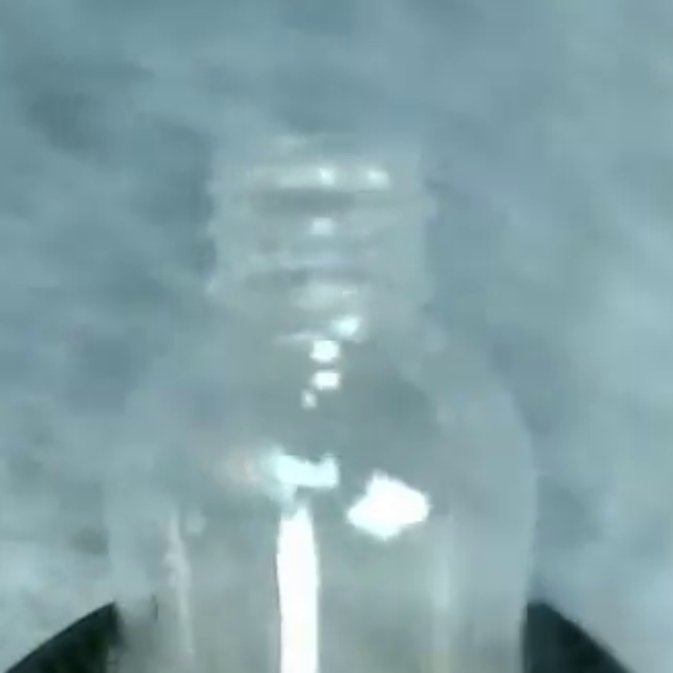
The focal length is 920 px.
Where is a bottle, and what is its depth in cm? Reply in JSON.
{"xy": [290, 429], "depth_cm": 10.5}
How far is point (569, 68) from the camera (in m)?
0.088
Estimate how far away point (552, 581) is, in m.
0.115
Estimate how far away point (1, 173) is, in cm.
10.3
